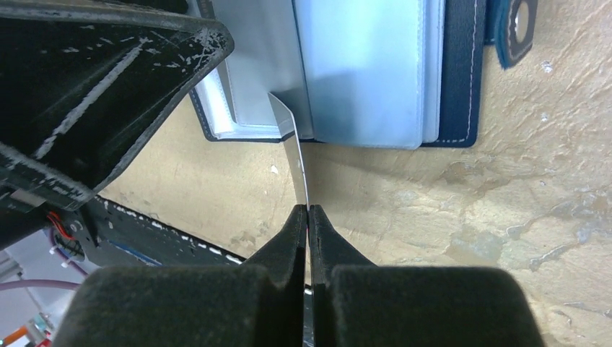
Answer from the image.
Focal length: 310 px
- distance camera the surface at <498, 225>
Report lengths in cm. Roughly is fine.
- 15 cm
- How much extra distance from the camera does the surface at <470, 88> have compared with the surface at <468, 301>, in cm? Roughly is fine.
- 9 cm
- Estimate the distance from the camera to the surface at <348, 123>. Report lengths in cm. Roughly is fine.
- 15 cm
